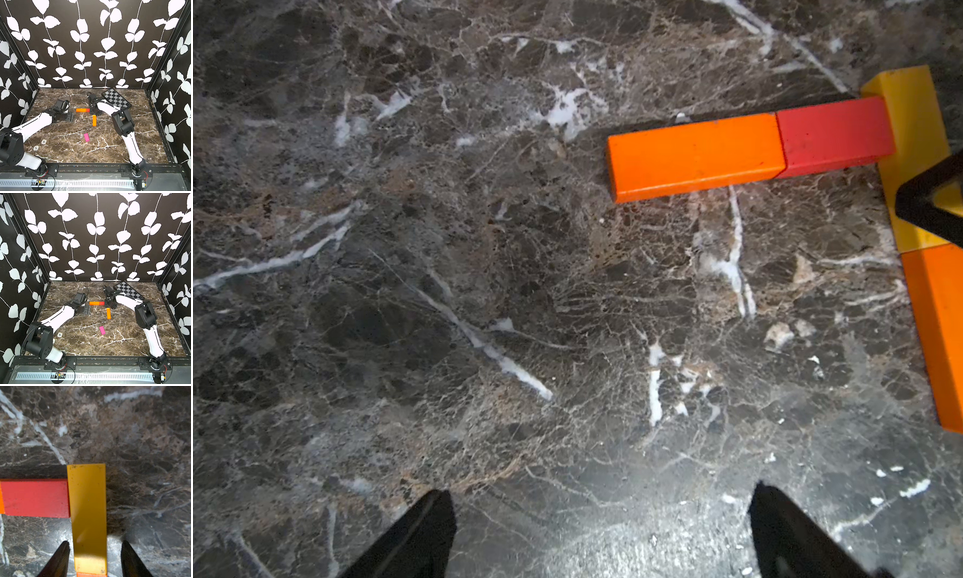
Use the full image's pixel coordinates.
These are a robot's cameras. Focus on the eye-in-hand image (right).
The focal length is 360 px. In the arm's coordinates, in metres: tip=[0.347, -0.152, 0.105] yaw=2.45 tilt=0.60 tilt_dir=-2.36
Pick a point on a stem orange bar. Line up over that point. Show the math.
Stem orange bar: at (957, 341)
Where the gripper would land: (586, 427)
Gap right in the picture ≈ 0.190 m
Gap up in the picture ≈ 0.038 m
Picture right, in the arm's axes = (cos(yaw), sin(yaw)) = (cos(2.45), sin(2.45)) = (-0.770, 0.638)
Picture up, in the arm's axes = (-sin(yaw), cos(yaw)) = (-0.638, -0.770)
Move = gap right × picture right + gap up × picture up = 0.190 × (-0.770, 0.638) + 0.038 × (-0.638, -0.770) = (-0.171, 0.092) m
Goal = tip + move = (0.347, -0.152) + (-0.171, 0.092) = (0.176, -0.060) m
Distance to move = √((-0.171)² + 0.092²) = 0.194 m
Lined up before moving (within 0.02 m)? 0.194 ≥ 0.02, so no
